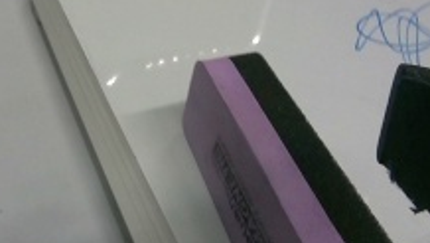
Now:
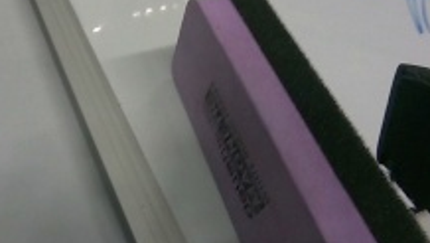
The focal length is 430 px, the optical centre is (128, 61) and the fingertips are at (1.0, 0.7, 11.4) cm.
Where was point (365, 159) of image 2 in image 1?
[357, 205]
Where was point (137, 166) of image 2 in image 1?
[151, 214]
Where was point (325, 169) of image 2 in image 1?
[320, 214]
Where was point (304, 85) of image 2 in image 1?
[301, 139]
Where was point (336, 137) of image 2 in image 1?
[330, 185]
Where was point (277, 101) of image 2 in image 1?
[276, 153]
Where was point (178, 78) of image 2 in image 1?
[188, 132]
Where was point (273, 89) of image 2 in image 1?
[272, 142]
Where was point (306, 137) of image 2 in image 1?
[303, 185]
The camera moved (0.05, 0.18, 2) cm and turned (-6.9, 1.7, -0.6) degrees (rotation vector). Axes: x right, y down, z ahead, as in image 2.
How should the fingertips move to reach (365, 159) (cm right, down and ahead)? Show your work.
Match in image 1: (357, 205)
Lens distortion: small
Without the rotation = (357, 205) rotated by (6.9, -1.7, 0.6) degrees = (333, 150)
Disparity in x = 333 - 365 = -32 px
Pixels from centre = 333 - 128 = 205 px
Depth = (focal length * move right - pixels from centre * move ahead) / disparity = (430 * 0.05 - 205 * 2) / (-32) = (21.5 - 410) / (-32) = -388.5 / (-32) = 12.1 cm
Right of the camera = (x - centre x) * depth / focal length = (365 - 128) * 12.1 / 430 = 6.7 cm
Down from the camera = (y - centre y) * depth / focal length = (159 - 61) * 12.1 / 430 = 2.8 cm
From the fingertips = (right, down, depth) - fingertips = (6.7, 2.8, 12.1) - (1.0, 0.7, 11.4) = (5.7, 2.1, 0.7) cm
Would closing now pinch that exact spot? no
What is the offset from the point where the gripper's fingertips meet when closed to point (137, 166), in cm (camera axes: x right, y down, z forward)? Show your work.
Match in image 1: (151, 214)
Lens distortion: small
Without the rotation = (151, 214) rotated by (6.9, -1.7, 0.6) degrees = (136, 158)
Disparity in y = 158 - 166 = -8 px, too small to triangulate
Depth by eye: about 16.7 cm
Right of the camera = (x - centre x) * depth / focal length = (137 - 128) * 16.7 / 430 = 0.3 cm
Down from the camera = (y - centre y) * depth / focal length = (166 - 61) * 16.7 / 430 = 4.1 cm
From the fingertips = (right, down, depth) - fingertips = (0.3, 4.1, 16.7) - (1.0, 0.7, 11.4) = (-0.7, 3.4, 5.3) cm
Would closing now pinch that exact spot? no
